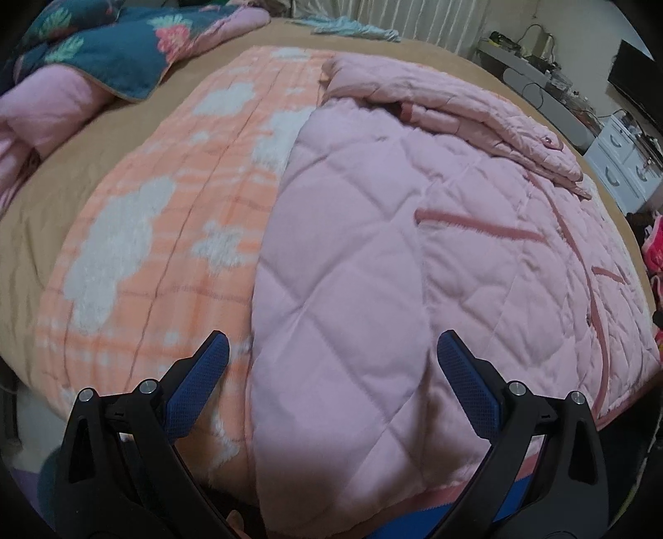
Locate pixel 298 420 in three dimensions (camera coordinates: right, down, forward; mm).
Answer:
(-13, 62, 87)

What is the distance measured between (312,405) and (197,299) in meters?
0.09

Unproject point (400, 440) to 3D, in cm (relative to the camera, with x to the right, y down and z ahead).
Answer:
(3.3, 8.4, 9.8)

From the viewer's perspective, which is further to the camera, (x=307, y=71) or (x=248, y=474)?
(x=307, y=71)

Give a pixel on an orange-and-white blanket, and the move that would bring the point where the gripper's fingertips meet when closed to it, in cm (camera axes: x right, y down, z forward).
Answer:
(158, 232), offset (-12.8, -5.8, 2.6)

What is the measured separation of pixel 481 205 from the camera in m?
0.17

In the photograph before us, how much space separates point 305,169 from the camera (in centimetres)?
16.3

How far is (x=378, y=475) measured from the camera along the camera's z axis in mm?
84

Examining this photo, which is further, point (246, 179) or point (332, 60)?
point (332, 60)

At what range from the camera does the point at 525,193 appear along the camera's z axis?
0.22m

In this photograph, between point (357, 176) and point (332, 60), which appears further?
point (332, 60)

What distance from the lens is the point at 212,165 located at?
0.20 meters

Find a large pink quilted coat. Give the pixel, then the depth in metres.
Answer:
(373, 257), 0.129 metres

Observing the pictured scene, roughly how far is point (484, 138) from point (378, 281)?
10.79 inches

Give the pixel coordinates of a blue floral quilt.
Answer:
[108,46]

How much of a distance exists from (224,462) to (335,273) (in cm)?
11.2

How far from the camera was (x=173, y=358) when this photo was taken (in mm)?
109

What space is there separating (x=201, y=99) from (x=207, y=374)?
40.9 cm

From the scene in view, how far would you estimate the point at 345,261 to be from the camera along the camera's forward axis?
12.5 centimetres

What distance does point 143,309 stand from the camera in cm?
12.5
